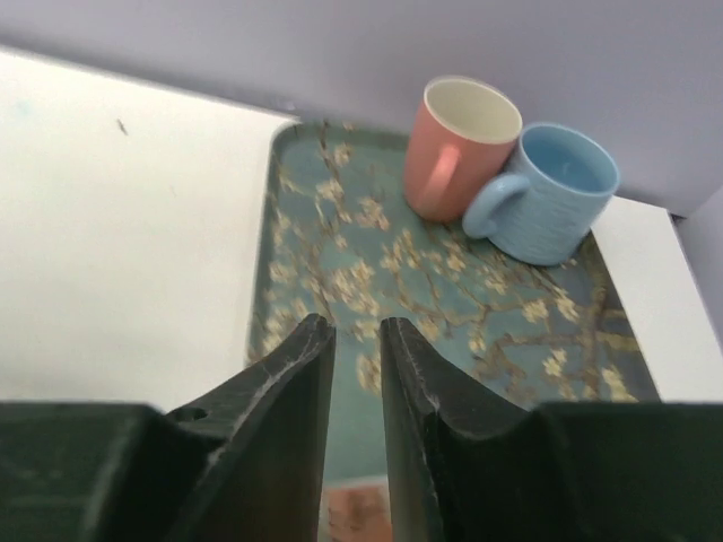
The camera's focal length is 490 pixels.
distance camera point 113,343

32.3 cm

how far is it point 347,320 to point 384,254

7.3 cm

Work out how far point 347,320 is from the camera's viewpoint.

36.4 cm

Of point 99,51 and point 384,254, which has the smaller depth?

Point 384,254

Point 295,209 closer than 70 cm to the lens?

Yes

